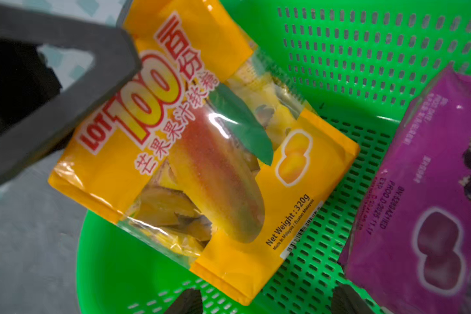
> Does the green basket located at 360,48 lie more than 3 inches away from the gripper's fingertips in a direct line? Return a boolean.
true
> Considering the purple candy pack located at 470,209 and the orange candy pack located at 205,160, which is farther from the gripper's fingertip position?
the purple candy pack
